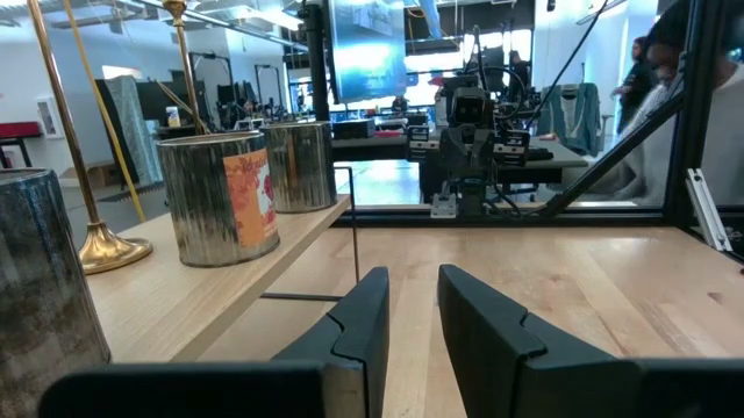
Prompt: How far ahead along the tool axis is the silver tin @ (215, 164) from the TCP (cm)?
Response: 14.9 cm

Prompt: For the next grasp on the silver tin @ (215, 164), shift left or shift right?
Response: left

